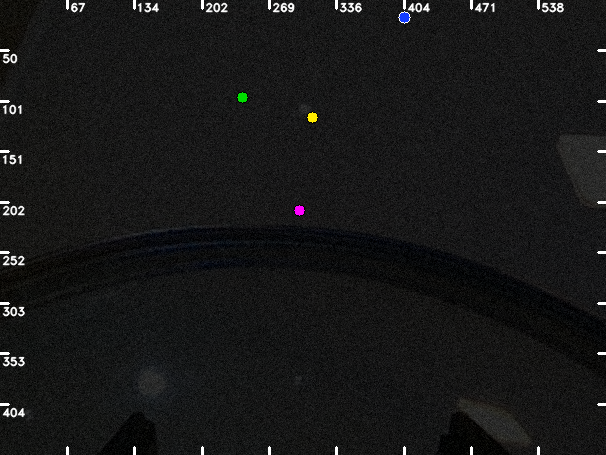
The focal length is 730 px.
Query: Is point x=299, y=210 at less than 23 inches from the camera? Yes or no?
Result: Yes
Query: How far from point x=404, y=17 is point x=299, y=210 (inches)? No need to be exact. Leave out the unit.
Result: 7
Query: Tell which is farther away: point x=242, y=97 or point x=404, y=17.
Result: point x=404, y=17
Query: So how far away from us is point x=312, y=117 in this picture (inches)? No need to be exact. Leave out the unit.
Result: 14
